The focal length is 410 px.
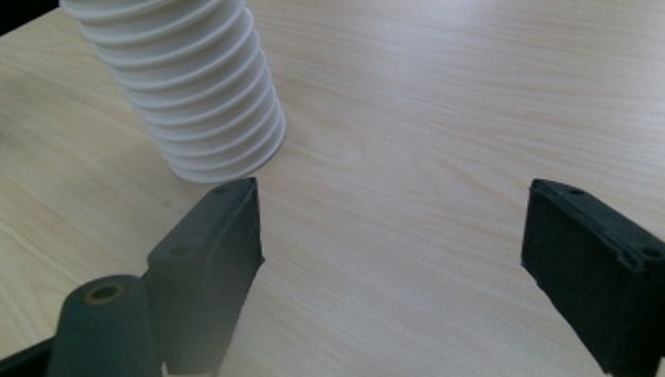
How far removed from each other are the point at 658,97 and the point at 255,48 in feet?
0.854

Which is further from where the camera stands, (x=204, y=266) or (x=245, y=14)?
(x=245, y=14)

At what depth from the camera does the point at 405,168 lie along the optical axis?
0.251m

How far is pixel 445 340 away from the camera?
0.596ft

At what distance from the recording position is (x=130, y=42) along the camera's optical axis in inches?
7.73

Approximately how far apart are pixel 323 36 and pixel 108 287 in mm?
342

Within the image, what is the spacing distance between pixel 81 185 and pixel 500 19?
354 mm

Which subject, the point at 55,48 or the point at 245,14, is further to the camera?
the point at 55,48

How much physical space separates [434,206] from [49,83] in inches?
15.00

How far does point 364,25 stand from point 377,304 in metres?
0.269

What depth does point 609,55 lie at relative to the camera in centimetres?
28.8

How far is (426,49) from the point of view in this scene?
1.084 feet

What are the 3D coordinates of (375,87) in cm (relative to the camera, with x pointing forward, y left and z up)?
(30.9, -3.3, 7.7)

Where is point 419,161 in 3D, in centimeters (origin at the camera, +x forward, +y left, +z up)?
(25.4, -5.4, 1.7)

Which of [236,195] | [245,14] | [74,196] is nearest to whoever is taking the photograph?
[236,195]

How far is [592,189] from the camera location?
0.714 feet

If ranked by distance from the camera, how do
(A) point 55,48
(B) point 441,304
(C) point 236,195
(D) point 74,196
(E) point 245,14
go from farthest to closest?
(A) point 55,48, (D) point 74,196, (E) point 245,14, (B) point 441,304, (C) point 236,195

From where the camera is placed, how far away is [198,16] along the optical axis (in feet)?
0.657

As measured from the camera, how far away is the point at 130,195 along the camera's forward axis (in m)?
0.278

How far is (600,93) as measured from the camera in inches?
10.40

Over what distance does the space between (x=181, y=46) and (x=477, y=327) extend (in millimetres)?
195

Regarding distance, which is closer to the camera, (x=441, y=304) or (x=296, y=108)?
(x=441, y=304)

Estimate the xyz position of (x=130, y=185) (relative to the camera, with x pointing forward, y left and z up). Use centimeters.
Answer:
(28.5, 13.6, 0.2)
